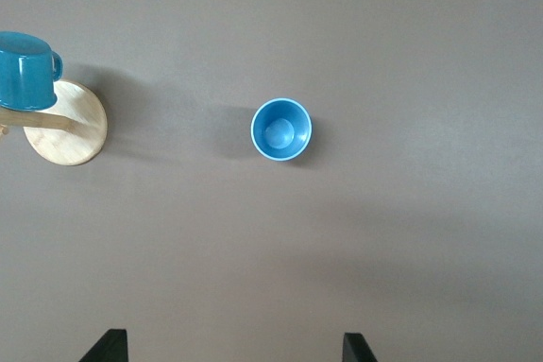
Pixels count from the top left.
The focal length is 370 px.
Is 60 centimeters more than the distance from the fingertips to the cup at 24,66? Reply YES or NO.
YES
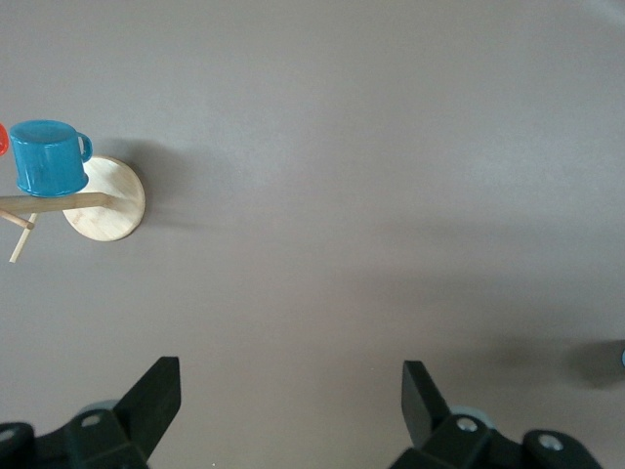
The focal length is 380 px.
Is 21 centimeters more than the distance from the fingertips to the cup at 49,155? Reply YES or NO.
NO
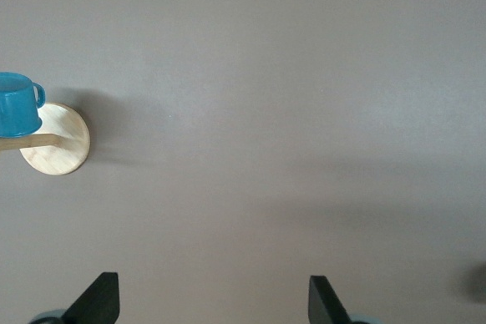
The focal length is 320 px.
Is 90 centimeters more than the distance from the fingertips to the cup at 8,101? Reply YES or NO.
YES
